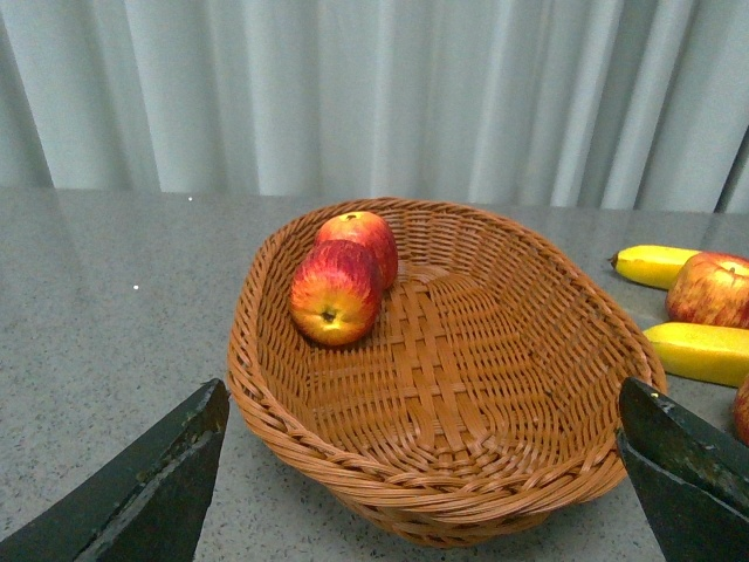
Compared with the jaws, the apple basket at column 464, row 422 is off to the right.
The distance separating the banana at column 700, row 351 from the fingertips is 317 mm.
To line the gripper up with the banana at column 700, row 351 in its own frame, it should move 222 mm to the right and 133 mm down.
